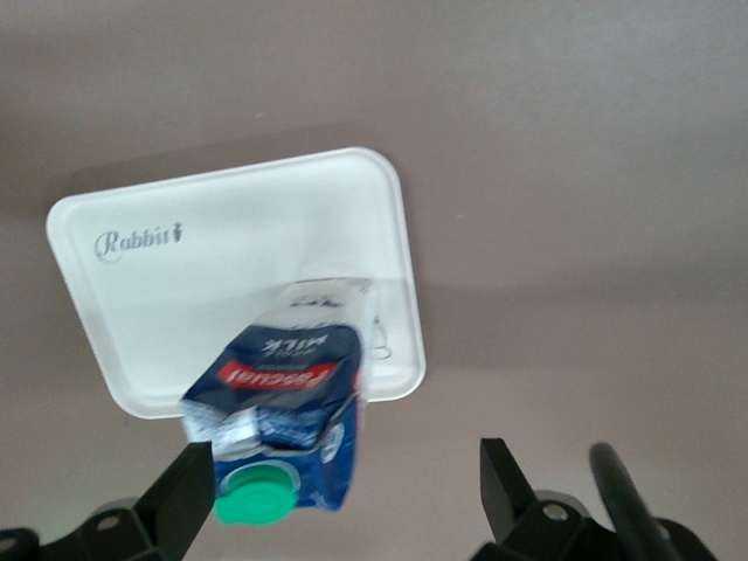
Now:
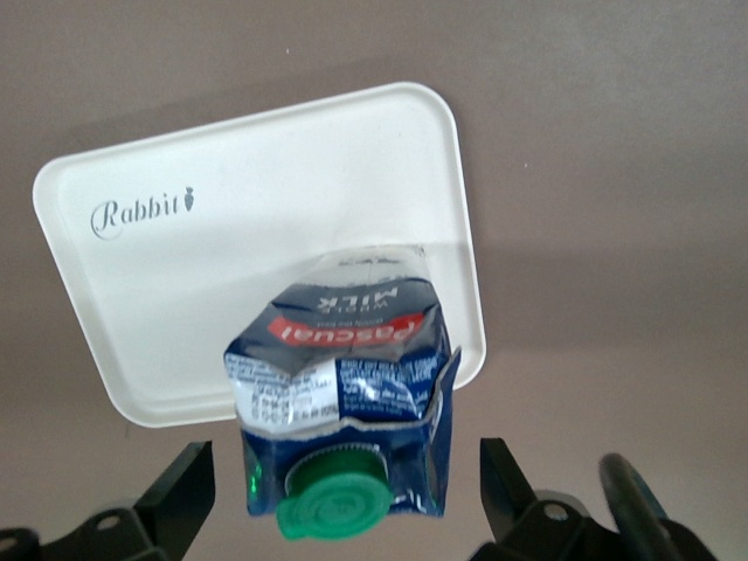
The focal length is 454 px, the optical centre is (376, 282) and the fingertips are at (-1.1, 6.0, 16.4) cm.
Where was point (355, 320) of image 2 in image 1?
[288, 364]
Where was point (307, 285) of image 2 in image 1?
[261, 327]
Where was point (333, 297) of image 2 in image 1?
[278, 339]
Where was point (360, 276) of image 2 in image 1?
[304, 319]
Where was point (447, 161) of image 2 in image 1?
[391, 213]
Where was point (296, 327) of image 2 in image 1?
[242, 369]
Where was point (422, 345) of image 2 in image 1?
[316, 397]
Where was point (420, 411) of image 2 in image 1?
[312, 443]
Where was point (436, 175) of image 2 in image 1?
[383, 224]
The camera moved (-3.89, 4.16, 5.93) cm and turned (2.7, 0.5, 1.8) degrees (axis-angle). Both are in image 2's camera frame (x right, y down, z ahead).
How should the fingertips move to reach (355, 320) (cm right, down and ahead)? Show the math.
In image 1: (288, 364)
Lens distortion: small
With the camera's turn undone = (288, 364) rotated by (-2.7, -0.5, -1.8) degrees = (286, 389)
Disparity in x = 286 − 355 = -69 px
Pixels from centre = 286 − 376 = -90 px
Depth = (focal length × move right − pixels from centre × move ahead) ÷ disparity = (454 × (-3.89) − (-90) × 5.93) ÷ (-69) = (-1766.06 − (-533.7)) ÷ (-69) = -1232.36 ÷ (-69) = 17.9 cm
Right of the camera = (x − centre x) × depth ÷ focal length = (355 − 376) × 17.9 ÷ 454 = -0.8 cm
Down from the camera = (y − centre y) × depth ÷ focal length = (320 − 282) × 17.9 ÷ 454 = 1.5 cm
From the fingertips = (right, down, depth) − fingertips = (-0.8, 1.5, 17.9) − (-1.1, 6.0, 16.4) = (0.3, -4.5, 1.5) cm
Between the fingers? no
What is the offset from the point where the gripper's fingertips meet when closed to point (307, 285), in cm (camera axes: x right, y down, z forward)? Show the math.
In image 1: (261, 327)
Lens distortion: small
With the camera's turn undone = (261, 327) rotated by (-2.7, -0.5, -1.8) degrees = (258, 353)
Disparity in y = 353 − 285 = 68 px
Pixels from centre = 353 − 282 = 71 px
Depth = (focal length × move down − pixels from centre × move ahead) ÷ disparity = (454 × 4.16 − 71 × 5.93) ÷ 68 = (1888.64 − 421.03) ÷ 68 = 1467.61 ÷ 68 = 21.6 cm
Right of the camera = (x − centre x) × depth ÷ focal length = (307 − 376) × 21.6 ÷ 454 = -3.3 cm
Down from the camera = (y − centre y) × depth ÷ focal length = (285 − 282) × 21.6 ÷ 454 = 0.1 cm
From the fingertips = (right, down, depth) − fingertips = (-3.3, 0.1, 21.6) − (-1.1, 6.0, 16.4) = (-2.2, -5.9, 5.2) cm
Between the fingers? no
